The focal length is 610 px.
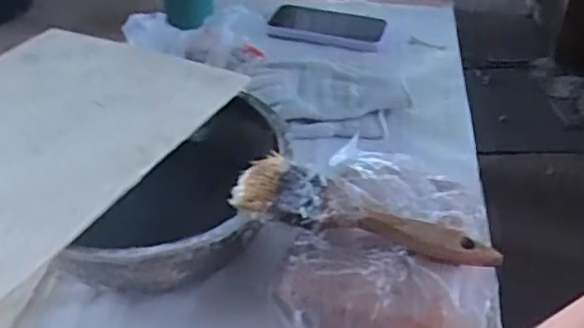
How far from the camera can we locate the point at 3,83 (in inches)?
21.25

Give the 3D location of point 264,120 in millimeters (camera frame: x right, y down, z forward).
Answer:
(-23, -37, 510)

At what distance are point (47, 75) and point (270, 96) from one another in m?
0.213

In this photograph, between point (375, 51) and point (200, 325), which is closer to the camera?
point (200, 325)

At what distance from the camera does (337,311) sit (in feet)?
1.233

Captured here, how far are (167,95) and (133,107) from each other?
0.032m

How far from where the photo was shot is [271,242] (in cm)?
44.3

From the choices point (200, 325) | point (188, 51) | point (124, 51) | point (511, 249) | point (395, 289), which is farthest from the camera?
point (511, 249)

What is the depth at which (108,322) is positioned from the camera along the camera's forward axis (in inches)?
16.90

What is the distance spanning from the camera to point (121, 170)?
0.428m

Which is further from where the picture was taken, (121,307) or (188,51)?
(188,51)

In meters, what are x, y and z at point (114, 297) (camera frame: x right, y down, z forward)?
(-0.129, 0.097, 0.441)

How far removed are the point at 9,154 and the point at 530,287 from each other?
1.416 metres

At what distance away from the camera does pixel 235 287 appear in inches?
17.38

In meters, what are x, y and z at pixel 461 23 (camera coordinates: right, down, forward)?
(0.777, -0.644, 2.774)

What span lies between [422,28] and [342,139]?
27.5 centimetres

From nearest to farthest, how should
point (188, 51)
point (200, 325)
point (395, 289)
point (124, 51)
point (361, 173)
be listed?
point (395, 289) → point (200, 325) → point (361, 173) → point (124, 51) → point (188, 51)

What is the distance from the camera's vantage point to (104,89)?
0.514 metres

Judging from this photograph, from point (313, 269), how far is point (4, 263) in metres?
0.189

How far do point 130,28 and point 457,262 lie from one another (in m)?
0.476

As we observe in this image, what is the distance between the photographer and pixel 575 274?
153.8 centimetres

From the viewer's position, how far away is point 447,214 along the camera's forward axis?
0.428m
